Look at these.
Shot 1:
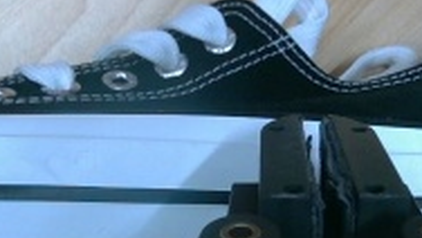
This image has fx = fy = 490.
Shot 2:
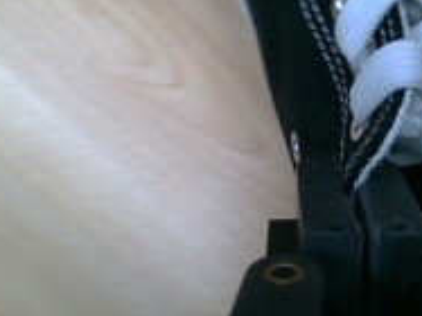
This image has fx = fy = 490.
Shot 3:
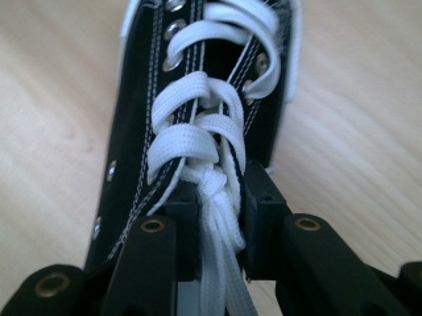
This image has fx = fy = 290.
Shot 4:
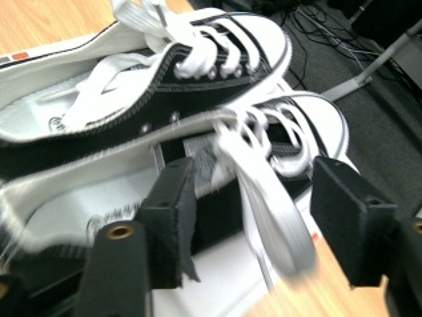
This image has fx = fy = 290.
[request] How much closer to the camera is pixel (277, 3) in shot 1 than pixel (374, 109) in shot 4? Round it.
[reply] 57 inches.
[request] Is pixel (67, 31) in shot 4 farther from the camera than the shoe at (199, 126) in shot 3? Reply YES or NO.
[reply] YES.
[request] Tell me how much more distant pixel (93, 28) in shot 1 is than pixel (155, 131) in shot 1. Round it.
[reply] 3 inches.
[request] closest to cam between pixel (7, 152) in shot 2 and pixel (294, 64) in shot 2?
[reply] Pixel (294, 64) in shot 2.
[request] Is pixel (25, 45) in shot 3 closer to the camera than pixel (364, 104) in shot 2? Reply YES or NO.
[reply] NO.
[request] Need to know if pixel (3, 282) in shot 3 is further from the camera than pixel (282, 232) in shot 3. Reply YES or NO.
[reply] YES.
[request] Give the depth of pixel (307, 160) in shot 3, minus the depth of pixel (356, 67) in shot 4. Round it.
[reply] -64 inches.
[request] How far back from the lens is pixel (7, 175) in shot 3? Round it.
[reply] 6 inches.
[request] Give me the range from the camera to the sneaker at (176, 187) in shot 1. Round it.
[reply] 5 inches.
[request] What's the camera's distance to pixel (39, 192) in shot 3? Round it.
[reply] 6 inches.
